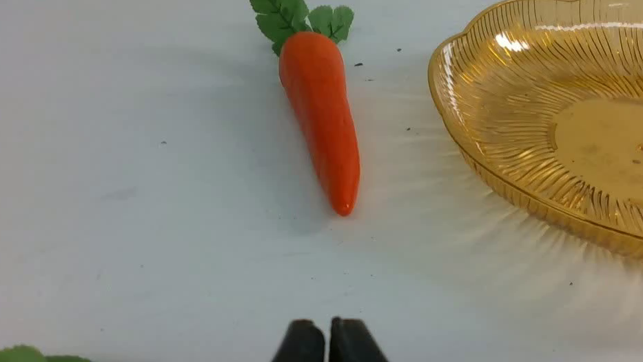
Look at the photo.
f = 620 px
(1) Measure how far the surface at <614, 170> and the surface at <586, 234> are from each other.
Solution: 8.2 cm
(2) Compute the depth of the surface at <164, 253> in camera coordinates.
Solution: 30.7 cm
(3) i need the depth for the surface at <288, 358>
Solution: 9.7 cm
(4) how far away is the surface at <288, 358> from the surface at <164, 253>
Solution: 22.2 cm
